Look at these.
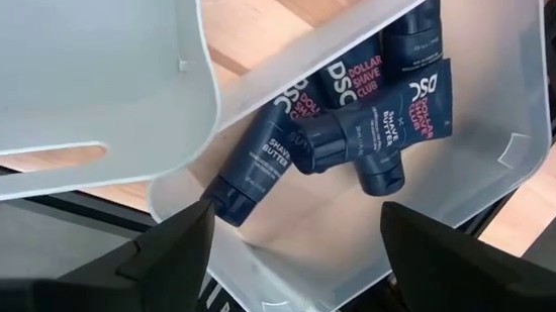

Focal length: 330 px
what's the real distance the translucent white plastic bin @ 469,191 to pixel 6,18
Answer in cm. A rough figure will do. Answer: 26
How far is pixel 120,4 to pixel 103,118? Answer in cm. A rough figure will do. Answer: 5
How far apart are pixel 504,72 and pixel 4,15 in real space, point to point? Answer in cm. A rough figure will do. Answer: 24
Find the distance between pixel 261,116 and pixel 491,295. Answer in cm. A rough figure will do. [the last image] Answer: 13
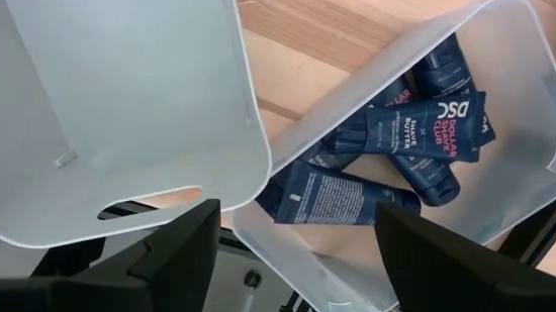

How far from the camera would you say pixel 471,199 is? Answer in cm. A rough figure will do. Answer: 25
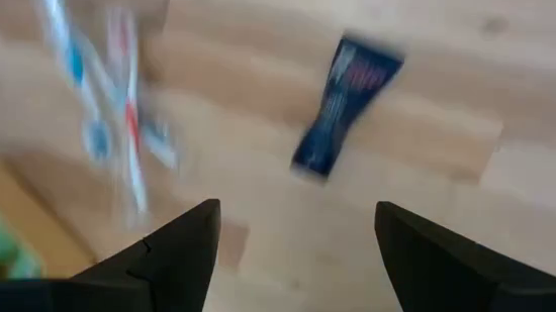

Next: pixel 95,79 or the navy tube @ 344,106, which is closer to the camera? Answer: navy tube @ 344,106
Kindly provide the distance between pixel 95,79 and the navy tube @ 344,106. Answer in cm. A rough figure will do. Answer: 22
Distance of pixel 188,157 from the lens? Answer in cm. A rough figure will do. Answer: 28
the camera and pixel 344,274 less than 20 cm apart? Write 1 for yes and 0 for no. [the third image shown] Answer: 0
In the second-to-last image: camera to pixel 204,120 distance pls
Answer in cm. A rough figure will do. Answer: 22
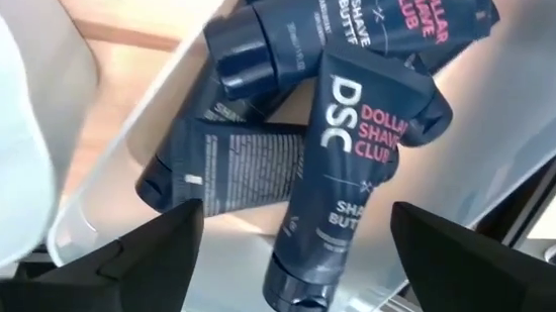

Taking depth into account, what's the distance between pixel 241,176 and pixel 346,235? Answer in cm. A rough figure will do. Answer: 5
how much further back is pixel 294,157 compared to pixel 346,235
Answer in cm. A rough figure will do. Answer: 2
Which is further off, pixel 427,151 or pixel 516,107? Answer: pixel 427,151
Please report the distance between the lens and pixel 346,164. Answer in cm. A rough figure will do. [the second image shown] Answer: 23
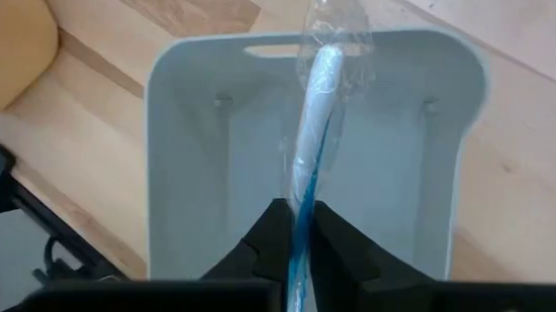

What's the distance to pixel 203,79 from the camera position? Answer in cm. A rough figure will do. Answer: 19
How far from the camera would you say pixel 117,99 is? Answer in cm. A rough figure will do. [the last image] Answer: 25
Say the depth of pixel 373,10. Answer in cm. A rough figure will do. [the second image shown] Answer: 21
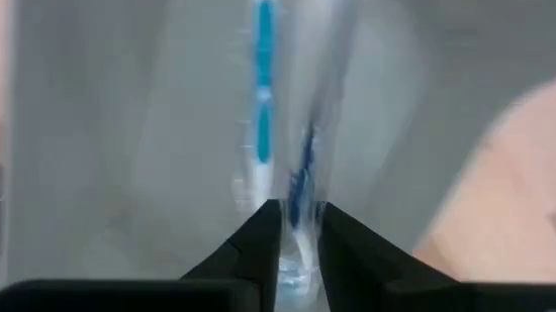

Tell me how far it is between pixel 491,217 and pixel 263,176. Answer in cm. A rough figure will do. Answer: 12
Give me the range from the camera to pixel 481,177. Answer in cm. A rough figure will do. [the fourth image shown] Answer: 14
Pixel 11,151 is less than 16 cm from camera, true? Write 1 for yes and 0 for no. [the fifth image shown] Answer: 0
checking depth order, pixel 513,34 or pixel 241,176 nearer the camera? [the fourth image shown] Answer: pixel 241,176
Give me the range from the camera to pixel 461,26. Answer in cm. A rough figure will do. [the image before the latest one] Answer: 18
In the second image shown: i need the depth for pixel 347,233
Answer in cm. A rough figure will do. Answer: 27
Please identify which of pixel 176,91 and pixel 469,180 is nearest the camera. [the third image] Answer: pixel 469,180
